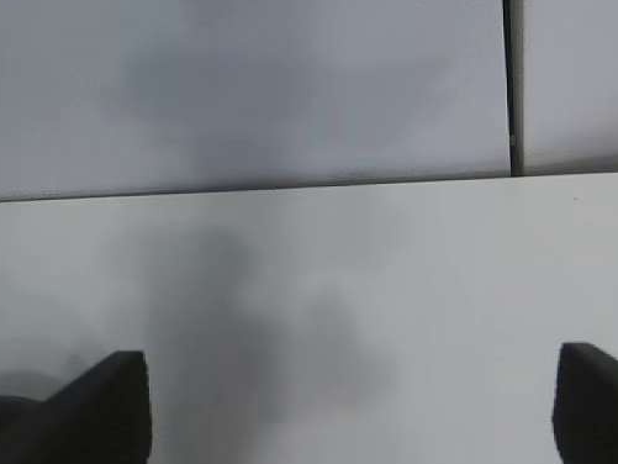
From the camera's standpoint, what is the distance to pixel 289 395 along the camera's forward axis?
390mm

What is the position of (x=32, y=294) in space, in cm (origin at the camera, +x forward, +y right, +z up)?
(47.5, -20.6, -4.6)

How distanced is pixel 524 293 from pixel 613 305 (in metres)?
0.052

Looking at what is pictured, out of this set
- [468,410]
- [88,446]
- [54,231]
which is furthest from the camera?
[54,231]

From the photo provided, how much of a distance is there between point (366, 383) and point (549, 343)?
11.3 centimetres

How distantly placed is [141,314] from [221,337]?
0.065m

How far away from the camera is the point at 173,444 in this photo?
1.300 ft

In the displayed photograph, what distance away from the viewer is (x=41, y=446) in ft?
0.280

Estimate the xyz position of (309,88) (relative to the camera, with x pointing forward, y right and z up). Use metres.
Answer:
(0.426, 0.000, 0.100)

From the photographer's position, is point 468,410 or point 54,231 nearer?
point 468,410

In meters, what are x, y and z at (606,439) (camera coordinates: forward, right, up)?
(0.098, 0.048, -0.033)

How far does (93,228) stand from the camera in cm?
48.5

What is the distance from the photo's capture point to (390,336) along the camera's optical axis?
388 millimetres

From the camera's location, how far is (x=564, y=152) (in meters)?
0.470

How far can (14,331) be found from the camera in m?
0.467

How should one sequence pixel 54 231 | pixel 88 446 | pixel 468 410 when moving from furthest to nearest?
1. pixel 54 231
2. pixel 468 410
3. pixel 88 446

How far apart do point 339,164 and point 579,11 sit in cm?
20.6

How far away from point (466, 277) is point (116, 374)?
327mm

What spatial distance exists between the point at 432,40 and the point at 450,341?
18.8 centimetres

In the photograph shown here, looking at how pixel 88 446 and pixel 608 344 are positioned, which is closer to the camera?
pixel 88 446

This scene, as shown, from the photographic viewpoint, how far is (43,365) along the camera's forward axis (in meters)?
0.450

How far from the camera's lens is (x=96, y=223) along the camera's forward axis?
486 millimetres
